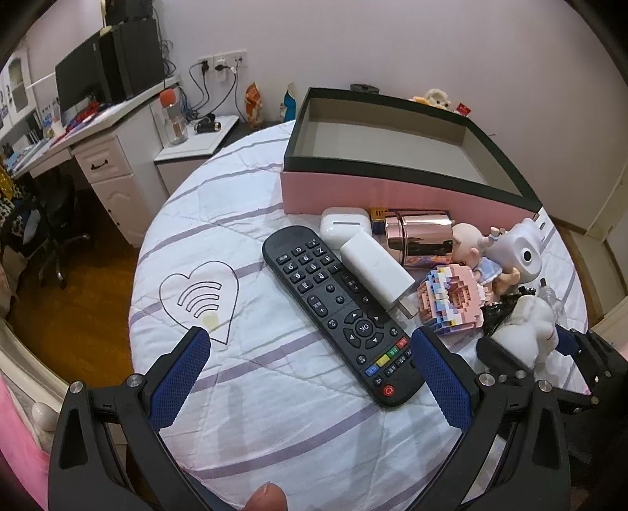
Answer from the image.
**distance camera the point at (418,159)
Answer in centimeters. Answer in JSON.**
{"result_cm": 28.5}

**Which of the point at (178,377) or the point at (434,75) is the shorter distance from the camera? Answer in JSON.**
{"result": "point at (178,377)"}

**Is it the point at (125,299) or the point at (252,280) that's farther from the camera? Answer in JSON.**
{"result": "point at (125,299)"}

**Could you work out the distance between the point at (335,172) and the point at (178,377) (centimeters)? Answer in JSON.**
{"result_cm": 17.4}

